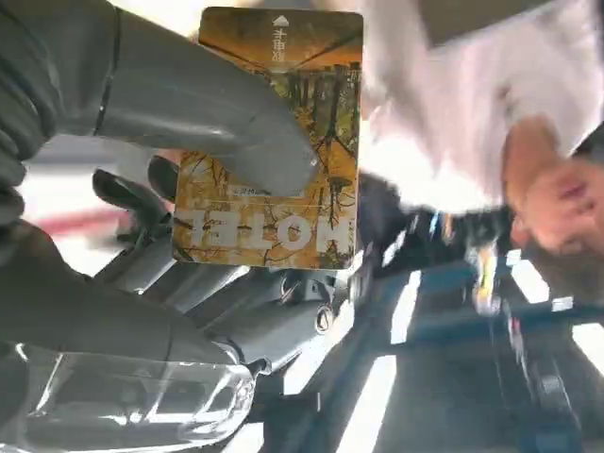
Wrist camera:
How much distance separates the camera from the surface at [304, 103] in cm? 12.2
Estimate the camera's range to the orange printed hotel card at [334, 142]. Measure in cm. 12.2
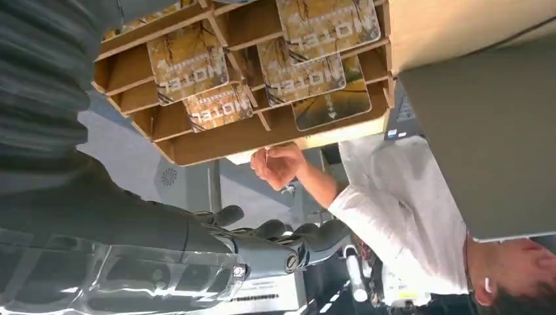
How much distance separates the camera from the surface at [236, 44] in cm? 18.7
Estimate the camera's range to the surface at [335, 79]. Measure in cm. 19.7
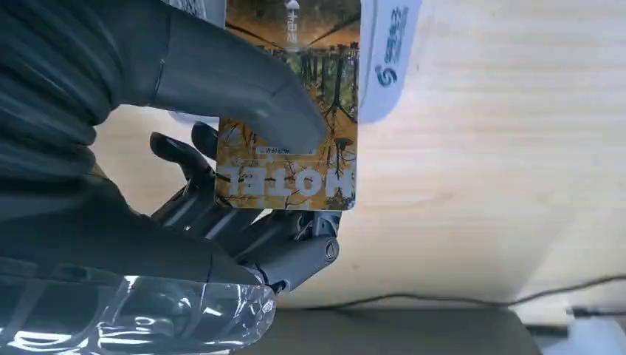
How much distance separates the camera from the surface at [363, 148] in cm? 24.1
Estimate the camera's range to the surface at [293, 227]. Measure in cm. 13.0
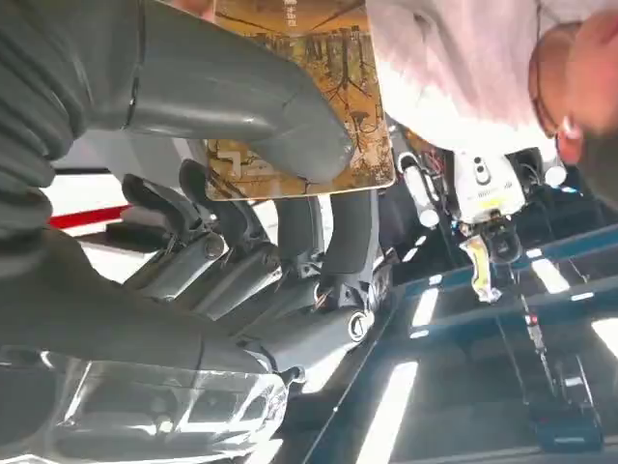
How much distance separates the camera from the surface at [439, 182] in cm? 210.1
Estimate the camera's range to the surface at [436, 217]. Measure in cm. 211.7
